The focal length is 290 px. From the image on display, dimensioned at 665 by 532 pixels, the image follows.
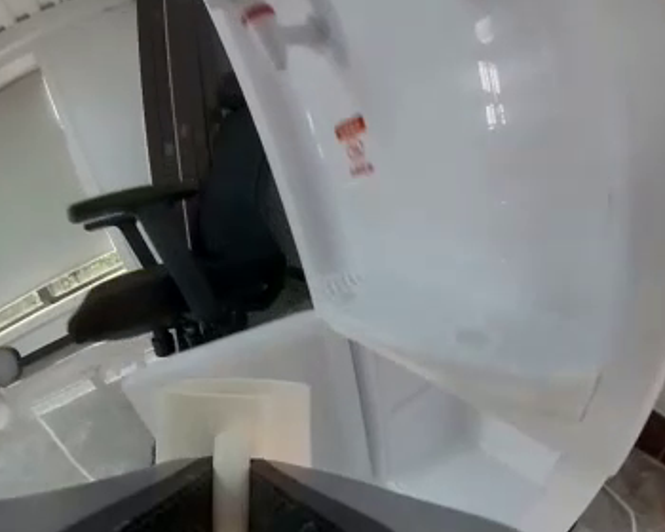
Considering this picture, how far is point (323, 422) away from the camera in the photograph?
1.201 feet

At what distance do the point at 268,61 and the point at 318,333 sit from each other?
289mm

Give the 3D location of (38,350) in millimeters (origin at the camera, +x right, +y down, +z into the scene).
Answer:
(-2334, 616, 1441)

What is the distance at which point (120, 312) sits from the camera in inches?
17.81

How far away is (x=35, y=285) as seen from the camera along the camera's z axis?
5.001 feet

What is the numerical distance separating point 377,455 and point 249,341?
29.2 centimetres

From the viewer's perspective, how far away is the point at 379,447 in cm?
40.7

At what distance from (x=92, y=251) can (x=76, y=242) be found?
153mm

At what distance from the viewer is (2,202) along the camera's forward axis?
1311 mm

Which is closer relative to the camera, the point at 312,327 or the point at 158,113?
the point at 312,327

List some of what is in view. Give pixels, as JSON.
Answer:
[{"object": "handle", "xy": [234, 481]}]

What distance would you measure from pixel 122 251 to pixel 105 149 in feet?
2.643

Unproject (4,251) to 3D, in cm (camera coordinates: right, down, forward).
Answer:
(-255.6, -26.1, 134.6)

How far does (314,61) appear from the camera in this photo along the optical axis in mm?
214

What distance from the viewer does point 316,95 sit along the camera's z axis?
0.232 metres

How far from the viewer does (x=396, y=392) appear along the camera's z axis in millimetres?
400

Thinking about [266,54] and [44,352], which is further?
[44,352]
